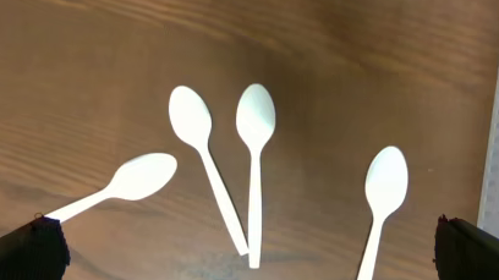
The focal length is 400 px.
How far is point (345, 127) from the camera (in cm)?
37.7
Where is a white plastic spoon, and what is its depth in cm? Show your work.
Location: (188, 113)
Edge pixels: (179, 86), (226, 226)
Apparent size = sqrt((226 - 179)^2 + (226 - 86)^2) = 148 px
Physical size: about 14.1 cm
Distance = focal length * physical size / apparent size = 400 * 14.1 / 148 = 38.1 cm
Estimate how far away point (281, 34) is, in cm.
40.5
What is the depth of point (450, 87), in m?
0.382
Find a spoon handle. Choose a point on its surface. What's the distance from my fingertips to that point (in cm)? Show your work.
Where the fingertips would meet: pixel (241, 240), depth: about 9.5 cm
Spoon handle: pixel (215, 182), depth: about 36.8 cm
Forward = object depth - fingertip depth = 36.8 - 9.5 = 27.3 cm
Right of the fingertips: about -2.6 cm
Down from the fingertips: about 4.3 cm
Distance = sqrt(forward^2 + right^2 + down^2) = sqrt(27.3^2 + (-2.6)^2 + 4.3^2) = 27.8 cm
